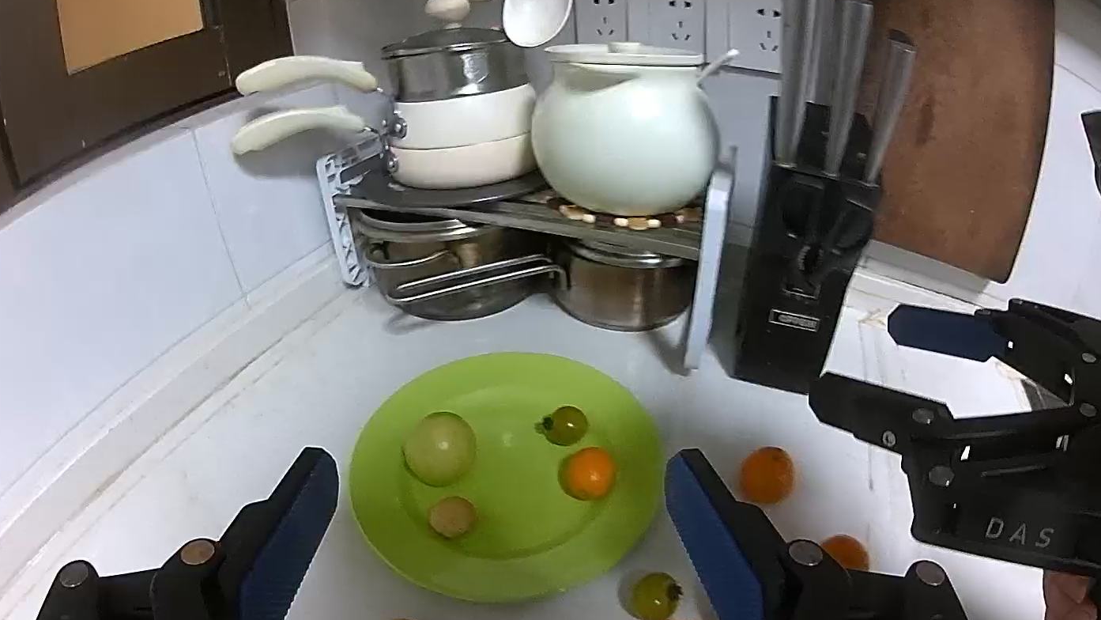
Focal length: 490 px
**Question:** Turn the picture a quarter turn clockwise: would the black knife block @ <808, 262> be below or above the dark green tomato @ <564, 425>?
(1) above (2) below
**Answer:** (2) below

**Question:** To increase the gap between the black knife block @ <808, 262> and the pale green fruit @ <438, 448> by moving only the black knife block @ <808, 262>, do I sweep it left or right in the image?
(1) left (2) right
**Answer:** (2) right

